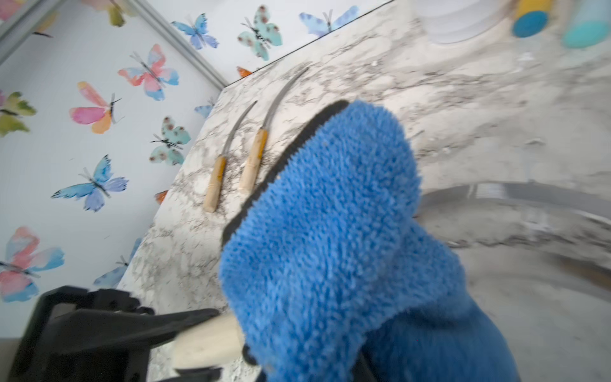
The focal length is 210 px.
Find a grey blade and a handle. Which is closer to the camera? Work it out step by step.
Grey blade: at (232, 133), depth ≈ 53.0 cm
Handle: at (251, 169), depth ≈ 38.1 cm
Depths: 38.1 < 53.0
Closer: handle
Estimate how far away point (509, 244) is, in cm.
15.8
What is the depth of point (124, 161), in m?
0.606
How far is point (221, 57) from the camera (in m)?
0.690
